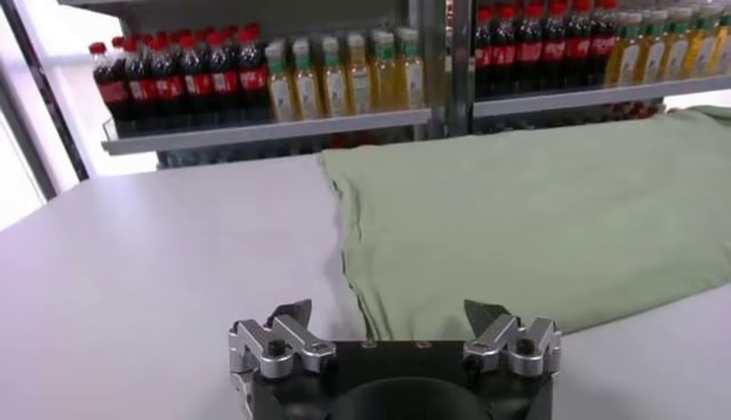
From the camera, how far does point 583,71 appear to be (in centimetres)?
107.3

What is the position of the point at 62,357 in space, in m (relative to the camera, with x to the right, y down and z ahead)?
(-0.188, 0.088, 0.232)

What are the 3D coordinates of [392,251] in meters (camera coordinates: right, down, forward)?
(0.022, 0.029, 0.307)

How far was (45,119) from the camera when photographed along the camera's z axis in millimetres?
1588

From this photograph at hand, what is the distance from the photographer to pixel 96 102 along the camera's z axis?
1.51 m

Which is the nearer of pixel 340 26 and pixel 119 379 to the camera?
pixel 119 379

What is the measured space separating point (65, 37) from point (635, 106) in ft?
6.91

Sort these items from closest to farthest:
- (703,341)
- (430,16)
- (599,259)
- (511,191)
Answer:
(703,341)
(599,259)
(511,191)
(430,16)

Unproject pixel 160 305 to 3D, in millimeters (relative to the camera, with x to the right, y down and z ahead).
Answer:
(-147, 64, 269)

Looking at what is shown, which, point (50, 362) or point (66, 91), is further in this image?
point (66, 91)

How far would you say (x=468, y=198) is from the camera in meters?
0.38

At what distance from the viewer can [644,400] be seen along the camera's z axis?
0.18 meters

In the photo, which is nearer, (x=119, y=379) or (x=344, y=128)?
(x=119, y=379)

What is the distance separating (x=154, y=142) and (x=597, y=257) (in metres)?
1.06

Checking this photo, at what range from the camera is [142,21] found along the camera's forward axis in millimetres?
1194

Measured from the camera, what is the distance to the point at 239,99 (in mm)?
1005

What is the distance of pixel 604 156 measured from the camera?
0.45 metres

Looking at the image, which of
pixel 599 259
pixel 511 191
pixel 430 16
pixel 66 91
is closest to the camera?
pixel 599 259

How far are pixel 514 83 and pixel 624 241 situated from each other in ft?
2.96

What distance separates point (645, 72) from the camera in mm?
1082

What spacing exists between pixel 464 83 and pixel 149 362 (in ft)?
2.92

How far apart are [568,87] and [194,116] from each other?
1.06m

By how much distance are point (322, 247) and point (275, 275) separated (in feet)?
0.16
